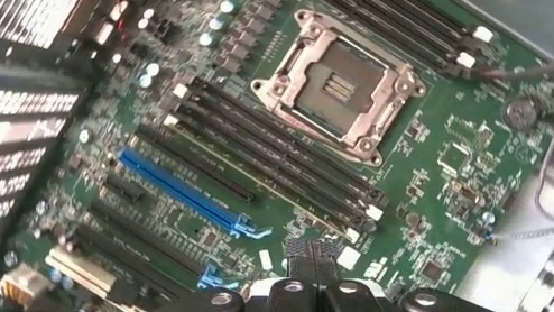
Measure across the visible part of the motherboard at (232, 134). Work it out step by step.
Real span ≈ 29.2 cm
Edge pixels: (99, 58), (467, 270)
Span in pixels = √((467 − 99)² + (270 − 58)²) = 425 px
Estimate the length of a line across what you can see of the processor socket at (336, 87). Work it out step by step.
Real span ≈ 8.3 cm
Edge pixels: (286, 56), (392, 121)
Span in pixels = √((392 − 286)² + (121 − 56)²) = 124 px
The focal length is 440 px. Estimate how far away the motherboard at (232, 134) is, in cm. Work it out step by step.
Distance from the camera = focal length × real span / span in pixels = 440 × 29.2 / 425 = 30.2 cm
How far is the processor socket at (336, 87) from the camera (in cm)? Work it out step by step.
Distance from the camera = focal length × real span / span in pixels = 440 × 8.3 / 124 = 29.5 cm
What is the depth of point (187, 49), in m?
0.301
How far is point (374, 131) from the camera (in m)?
0.298
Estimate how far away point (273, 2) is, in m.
0.294
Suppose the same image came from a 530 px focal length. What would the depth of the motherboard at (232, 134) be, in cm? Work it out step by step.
Distance from the camera = focal length × real span / span in pixels = 530 × 29.2 / 425 = 36.4 cm
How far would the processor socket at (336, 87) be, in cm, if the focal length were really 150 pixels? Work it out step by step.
Distance from the camera = focal length × real span / span in pixels = 150 × 8.3 / 124 = 10.0 cm
